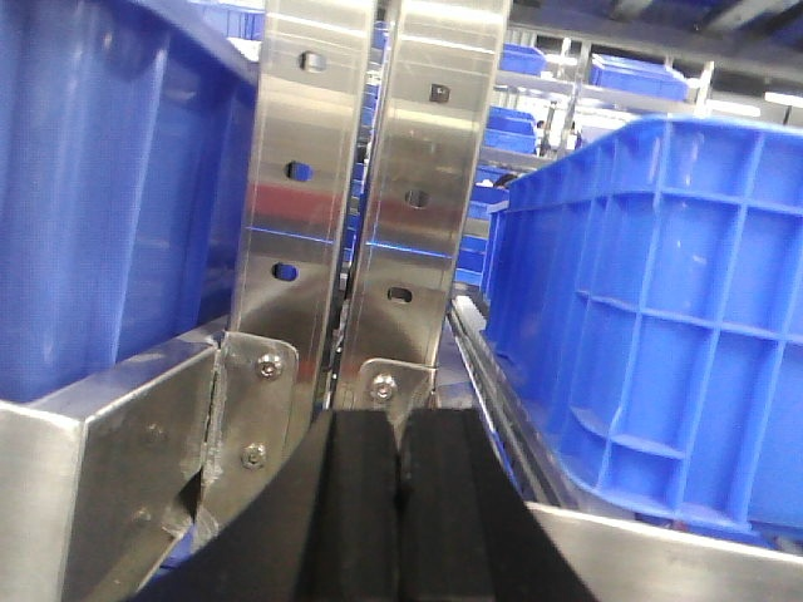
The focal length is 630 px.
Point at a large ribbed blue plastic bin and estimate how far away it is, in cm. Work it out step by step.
Pixel: (645, 329)
Edge pixels: (645, 119), (645, 513)
Apparent size = 513 - 119 = 394 px
Physical size ≈ 16.2 cm
Distance = focal length * physical size / apparent size = 630 * 16.2 / 394 = 25.9 cm
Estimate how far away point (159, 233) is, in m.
0.278
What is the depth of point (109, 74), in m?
0.216
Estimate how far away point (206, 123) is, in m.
0.317
